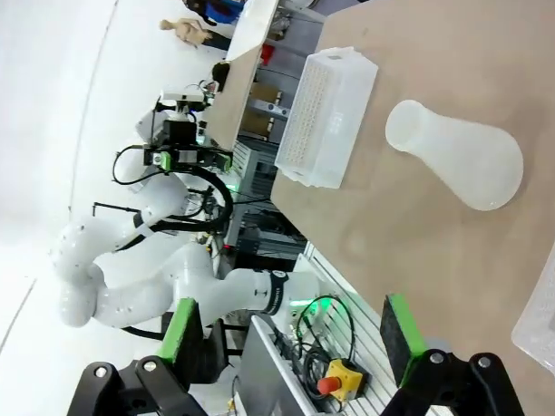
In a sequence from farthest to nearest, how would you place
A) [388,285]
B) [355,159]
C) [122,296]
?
[122,296] > [355,159] > [388,285]

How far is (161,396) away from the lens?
7.9 centimetres

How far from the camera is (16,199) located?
9.927ft

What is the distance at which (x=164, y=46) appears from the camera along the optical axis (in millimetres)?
3183

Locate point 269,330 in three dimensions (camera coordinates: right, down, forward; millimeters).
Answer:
(-26, 414, 1060)

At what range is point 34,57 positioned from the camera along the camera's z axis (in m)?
2.629

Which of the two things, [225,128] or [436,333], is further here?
[225,128]

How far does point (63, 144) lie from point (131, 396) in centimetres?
391.1

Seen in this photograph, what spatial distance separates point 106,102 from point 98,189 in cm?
101.3

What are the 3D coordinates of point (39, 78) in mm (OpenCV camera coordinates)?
(-2619, -1441, 2734)

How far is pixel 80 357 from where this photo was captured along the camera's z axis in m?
2.109

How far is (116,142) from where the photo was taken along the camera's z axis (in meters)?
3.353

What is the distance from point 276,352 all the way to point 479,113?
0.874 m

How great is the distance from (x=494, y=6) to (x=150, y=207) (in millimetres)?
751

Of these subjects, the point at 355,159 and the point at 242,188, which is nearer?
the point at 355,159

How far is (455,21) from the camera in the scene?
0.418 metres

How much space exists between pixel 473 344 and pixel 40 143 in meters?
4.050

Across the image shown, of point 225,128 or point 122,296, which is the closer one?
point 122,296

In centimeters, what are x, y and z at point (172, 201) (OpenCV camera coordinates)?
(-22.9, -1.4, 69.4)

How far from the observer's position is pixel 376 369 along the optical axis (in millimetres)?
631

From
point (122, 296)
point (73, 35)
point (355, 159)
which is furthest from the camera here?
point (73, 35)

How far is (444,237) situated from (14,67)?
4153mm

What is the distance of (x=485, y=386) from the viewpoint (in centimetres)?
7.2
